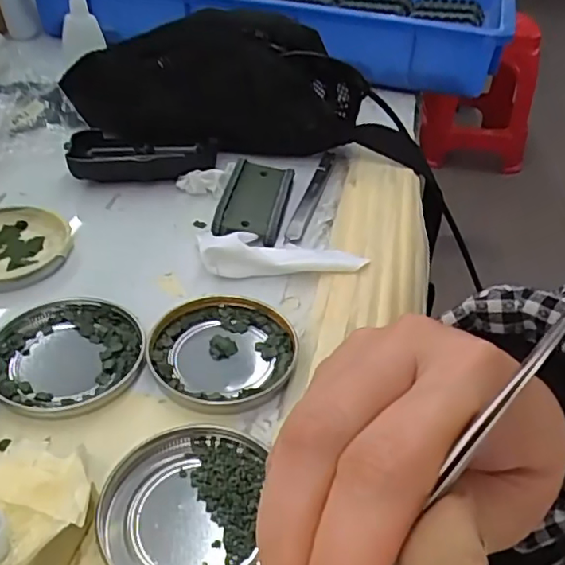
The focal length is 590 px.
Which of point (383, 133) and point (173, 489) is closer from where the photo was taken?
point (173, 489)

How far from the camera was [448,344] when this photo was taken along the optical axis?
155 mm

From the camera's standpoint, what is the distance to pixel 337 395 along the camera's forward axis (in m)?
0.141

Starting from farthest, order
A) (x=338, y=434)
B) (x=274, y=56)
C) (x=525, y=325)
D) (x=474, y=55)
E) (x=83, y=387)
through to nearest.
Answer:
(x=474, y=55) → (x=274, y=56) → (x=83, y=387) → (x=525, y=325) → (x=338, y=434)

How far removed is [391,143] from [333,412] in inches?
15.79

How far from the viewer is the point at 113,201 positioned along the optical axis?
43.2cm

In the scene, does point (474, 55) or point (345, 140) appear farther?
point (474, 55)

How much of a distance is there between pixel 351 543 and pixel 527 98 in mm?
2325

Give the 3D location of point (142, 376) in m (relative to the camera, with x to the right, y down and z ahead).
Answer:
(-0.072, 0.048, 0.301)

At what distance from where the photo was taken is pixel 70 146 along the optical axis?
0.443 m

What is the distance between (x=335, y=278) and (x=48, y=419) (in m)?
0.182

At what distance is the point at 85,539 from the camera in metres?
0.239

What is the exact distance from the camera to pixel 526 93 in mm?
2129

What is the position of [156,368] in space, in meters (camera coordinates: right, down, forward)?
(-0.066, 0.045, 0.307)

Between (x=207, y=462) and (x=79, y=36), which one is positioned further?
(x=79, y=36)

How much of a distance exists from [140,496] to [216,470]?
0.112ft

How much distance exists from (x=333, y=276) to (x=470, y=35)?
32.9 cm

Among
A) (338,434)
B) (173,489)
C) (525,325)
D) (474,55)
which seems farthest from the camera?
(474,55)

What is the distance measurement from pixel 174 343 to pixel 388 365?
0.194 metres

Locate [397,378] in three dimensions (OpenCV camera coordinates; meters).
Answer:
(0.029, 0.024, 0.147)

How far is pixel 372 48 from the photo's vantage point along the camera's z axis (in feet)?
1.907

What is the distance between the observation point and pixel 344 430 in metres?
0.133

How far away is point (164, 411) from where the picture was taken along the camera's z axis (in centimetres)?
29.5
